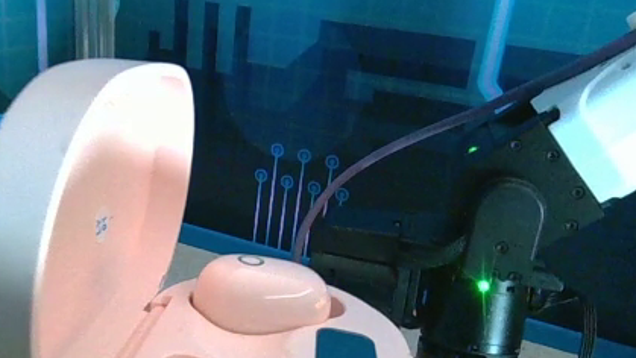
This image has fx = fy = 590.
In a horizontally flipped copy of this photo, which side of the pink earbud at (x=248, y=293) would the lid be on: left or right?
right

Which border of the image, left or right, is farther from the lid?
right

